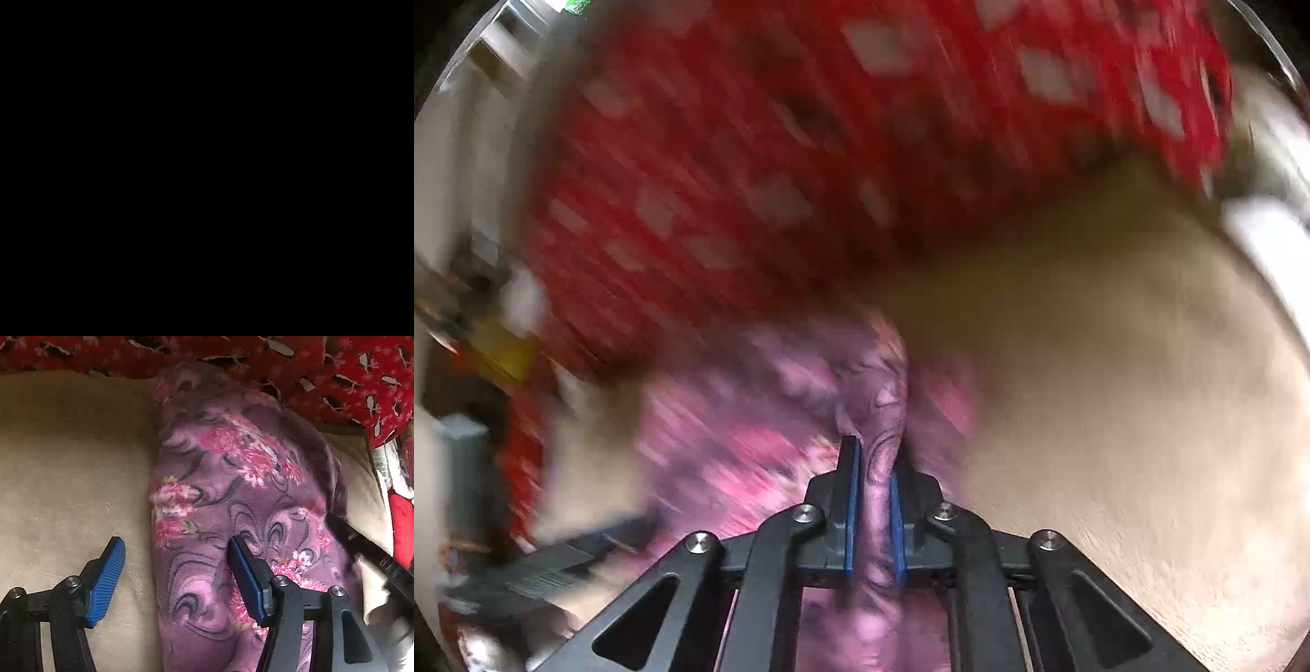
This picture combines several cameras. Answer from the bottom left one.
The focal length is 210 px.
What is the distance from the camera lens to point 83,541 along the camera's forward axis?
0.394ft

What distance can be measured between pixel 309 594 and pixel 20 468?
19.8cm

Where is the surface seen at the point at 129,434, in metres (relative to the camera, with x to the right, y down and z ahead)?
(-0.059, -0.053, 0.146)

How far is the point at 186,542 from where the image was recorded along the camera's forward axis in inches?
4.29

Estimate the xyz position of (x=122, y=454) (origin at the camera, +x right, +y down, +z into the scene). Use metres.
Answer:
(-0.062, -0.037, 0.141)

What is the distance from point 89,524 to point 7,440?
0.11 meters

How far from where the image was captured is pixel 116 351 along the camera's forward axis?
0.571 feet

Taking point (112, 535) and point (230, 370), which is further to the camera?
point (230, 370)

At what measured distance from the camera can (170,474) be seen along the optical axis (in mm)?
120

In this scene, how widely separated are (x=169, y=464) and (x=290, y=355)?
20.0 cm

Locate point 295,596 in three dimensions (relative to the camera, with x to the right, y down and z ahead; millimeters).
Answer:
(36, 37, 72)

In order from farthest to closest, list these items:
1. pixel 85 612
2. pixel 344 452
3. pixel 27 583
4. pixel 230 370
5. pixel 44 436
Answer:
pixel 344 452 → pixel 230 370 → pixel 44 436 → pixel 27 583 → pixel 85 612

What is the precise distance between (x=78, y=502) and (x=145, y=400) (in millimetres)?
104

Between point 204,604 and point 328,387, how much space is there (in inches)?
11.56

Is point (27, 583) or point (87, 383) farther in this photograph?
point (87, 383)

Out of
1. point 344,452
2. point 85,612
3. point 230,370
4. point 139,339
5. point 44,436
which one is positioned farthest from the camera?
point 344,452

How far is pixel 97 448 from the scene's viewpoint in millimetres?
134

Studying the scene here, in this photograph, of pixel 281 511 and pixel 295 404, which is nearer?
pixel 281 511

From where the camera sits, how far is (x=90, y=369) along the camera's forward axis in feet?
0.62

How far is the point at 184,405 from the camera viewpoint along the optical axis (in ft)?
0.45

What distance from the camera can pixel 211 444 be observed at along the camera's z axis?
12.4cm

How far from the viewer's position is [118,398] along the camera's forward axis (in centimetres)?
15.2

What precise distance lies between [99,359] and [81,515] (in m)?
0.20
